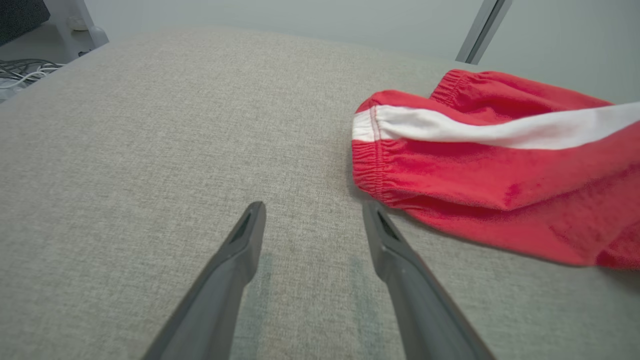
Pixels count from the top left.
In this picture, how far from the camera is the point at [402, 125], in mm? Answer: Around 142 mm.
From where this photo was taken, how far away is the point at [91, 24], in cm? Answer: The camera is 61.0 cm from the point at [91, 24].
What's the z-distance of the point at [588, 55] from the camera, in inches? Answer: Depth: 22.7 in.
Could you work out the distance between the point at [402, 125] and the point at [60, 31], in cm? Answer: Estimated: 197.4 cm.
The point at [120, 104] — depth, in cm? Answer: Roughly 19.9 cm from the viewpoint.
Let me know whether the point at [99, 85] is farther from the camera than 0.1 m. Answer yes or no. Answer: yes
